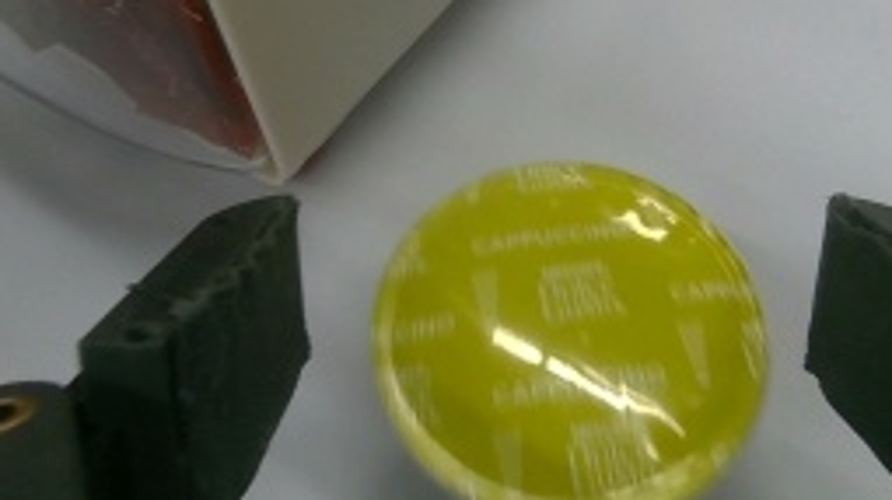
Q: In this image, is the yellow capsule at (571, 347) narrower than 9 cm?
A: yes
